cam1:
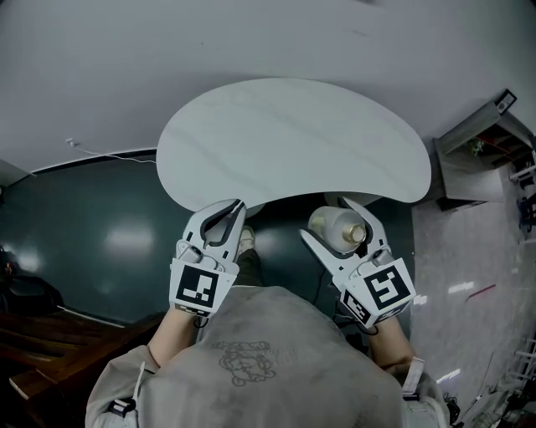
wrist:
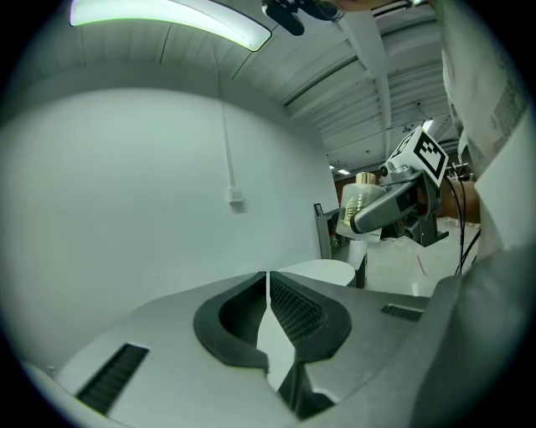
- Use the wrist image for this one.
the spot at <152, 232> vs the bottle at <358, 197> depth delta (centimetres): 32.7
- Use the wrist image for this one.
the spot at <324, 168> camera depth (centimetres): 181.0
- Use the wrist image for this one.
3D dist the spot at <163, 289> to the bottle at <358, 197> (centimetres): 80.4
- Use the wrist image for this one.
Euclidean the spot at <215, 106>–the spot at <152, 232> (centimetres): 95.2
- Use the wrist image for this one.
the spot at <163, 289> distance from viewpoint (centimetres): 45.6
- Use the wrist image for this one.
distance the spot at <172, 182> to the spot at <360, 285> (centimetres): 254.4
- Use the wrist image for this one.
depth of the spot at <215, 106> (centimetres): 73.6
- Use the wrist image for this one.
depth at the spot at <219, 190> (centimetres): 72.1
